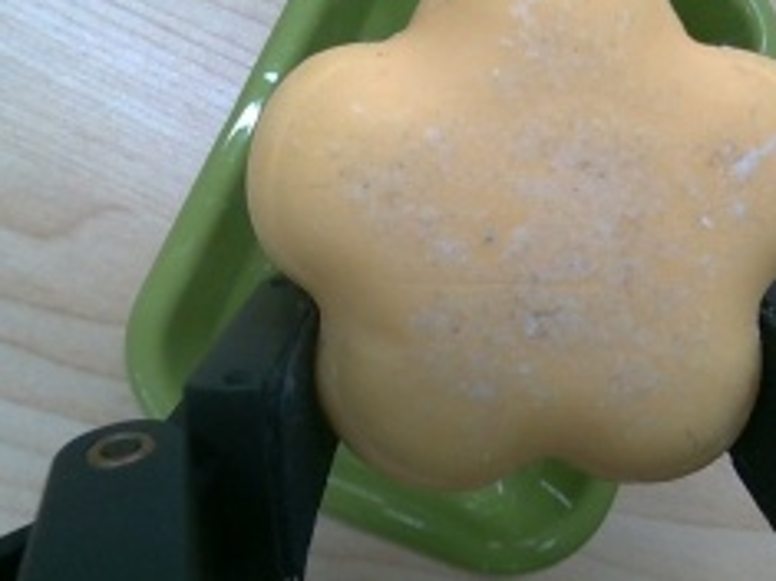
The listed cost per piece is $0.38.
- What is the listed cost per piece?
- The listed cost is $0.38 per piece.
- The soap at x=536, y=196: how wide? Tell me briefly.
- 6.2 cm or so.
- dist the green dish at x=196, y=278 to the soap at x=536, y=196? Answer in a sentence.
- The distance is about 7.2 cm.
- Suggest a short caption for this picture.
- Gripper with a flower-shaped object above a tray
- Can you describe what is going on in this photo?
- A rounded, lobed object in pale orange sits between the dark jaws of a gripper. Below it is a shiny green tray on a light wooden surface.
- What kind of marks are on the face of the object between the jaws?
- It has whitish, speckled scuff marks with a few darker specks.
